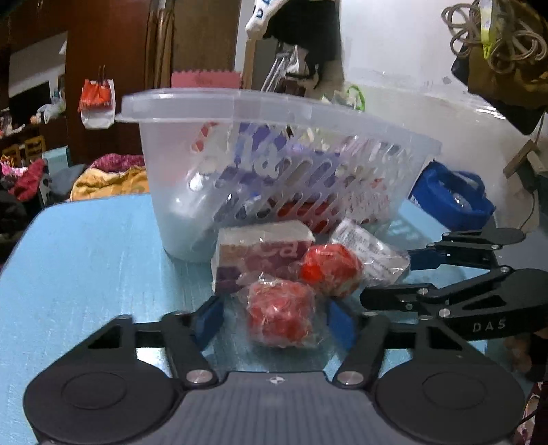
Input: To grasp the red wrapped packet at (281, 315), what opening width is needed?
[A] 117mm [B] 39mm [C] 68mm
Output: [B]
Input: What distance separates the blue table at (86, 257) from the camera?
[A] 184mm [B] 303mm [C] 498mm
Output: [A]
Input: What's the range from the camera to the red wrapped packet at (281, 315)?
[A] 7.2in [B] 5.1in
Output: [B]
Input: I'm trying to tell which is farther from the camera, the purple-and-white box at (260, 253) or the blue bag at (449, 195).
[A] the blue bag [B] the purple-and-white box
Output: [A]
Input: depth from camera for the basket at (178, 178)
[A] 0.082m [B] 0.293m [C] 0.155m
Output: [C]
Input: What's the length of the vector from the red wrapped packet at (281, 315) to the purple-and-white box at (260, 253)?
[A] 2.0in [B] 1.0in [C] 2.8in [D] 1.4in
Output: [A]
